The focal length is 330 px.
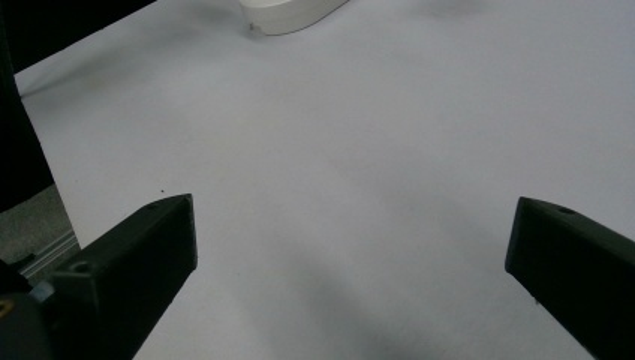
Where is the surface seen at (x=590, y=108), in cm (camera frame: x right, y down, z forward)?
(14.8, -3.8, 17.5)

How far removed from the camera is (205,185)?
0.221m

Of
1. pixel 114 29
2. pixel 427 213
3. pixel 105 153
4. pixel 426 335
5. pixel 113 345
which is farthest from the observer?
pixel 114 29

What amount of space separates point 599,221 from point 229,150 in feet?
0.697

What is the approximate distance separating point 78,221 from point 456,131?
0.262 metres

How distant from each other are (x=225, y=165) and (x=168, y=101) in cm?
12.1

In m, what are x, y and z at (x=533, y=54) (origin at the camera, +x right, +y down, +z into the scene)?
(0.142, -0.081, 0.211)

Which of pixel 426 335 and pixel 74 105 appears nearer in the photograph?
pixel 426 335

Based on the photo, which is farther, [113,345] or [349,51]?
[349,51]

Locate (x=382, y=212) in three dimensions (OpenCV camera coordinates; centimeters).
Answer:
(3.5, 1.7, 17.2)

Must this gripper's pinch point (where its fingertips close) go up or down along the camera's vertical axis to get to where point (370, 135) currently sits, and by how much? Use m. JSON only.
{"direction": "up", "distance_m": 0.034}

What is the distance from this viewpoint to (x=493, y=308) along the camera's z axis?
13.2 cm

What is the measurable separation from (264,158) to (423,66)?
0.131m

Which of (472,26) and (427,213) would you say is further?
(472,26)

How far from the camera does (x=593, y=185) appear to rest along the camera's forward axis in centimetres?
15.0

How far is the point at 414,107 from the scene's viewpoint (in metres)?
0.212

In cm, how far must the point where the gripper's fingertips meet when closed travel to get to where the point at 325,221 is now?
6.8

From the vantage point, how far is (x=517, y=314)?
128 millimetres

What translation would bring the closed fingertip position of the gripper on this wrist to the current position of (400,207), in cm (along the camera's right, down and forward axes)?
(3.5, 0.8, 5.9)

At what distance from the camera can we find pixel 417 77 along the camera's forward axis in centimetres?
22.8

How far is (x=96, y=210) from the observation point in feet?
0.765

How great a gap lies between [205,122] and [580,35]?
10.67 inches

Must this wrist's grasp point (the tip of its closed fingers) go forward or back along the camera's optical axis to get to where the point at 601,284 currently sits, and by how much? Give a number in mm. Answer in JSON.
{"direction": "back", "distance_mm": 54}

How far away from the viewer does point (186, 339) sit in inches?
6.25

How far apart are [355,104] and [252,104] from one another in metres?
0.086

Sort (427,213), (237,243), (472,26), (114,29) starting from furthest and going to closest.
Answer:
(114,29)
(472,26)
(237,243)
(427,213)

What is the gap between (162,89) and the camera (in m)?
0.317
